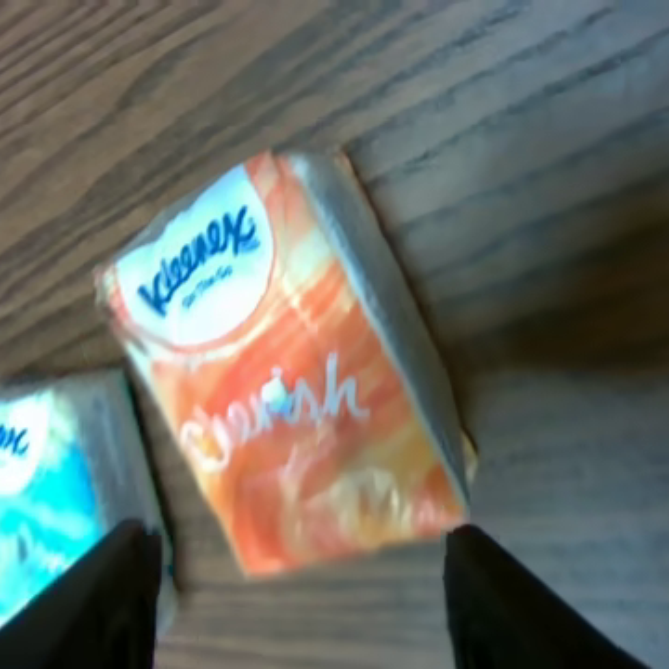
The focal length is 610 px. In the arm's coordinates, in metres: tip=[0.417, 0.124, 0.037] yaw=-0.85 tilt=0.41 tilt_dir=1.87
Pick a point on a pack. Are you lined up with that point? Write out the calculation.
Pack: pixel (292, 372)
Spot straight below the gripper: (352, 496)
Offset right in the picture ≈ -0.011 m
Offset up in the picture ≈ 0.023 m
Picture right, in the arm's axes = (cos(yaw), sin(yaw)) = (cos(-0.85), sin(-0.85)) = (0.660, -0.751)
Picture up, in the arm's axes = (-sin(yaw), cos(yaw)) = (0.751, 0.660)
Move = offset right * picture right + offset up * picture up = -0.011 * (0.660, -0.751) + 0.023 * (0.751, 0.660) = (0.010, 0.023) m
Target = tip + move = (0.417, 0.124) + (0.010, 0.023) = (0.427, 0.147) m
Length of the move = sqrt(0.010^2 + 0.023^2) = 0.025 m
Lined up (within 0.02 m)? 0.025 >= 0.02, so no
